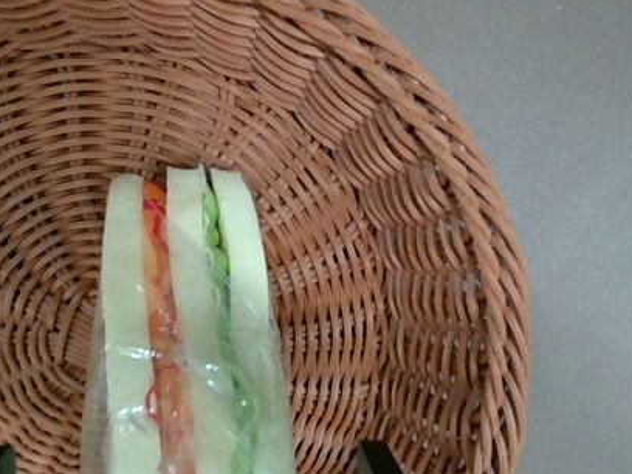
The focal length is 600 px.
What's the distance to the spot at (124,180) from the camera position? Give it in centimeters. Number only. 19.4
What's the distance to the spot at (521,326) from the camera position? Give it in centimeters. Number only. 19.9
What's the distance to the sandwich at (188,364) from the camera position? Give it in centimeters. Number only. 15.8
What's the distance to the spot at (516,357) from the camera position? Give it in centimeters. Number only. 20.1
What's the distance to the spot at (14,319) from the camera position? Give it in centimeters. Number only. 22.4
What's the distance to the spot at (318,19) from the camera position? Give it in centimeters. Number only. 17.4
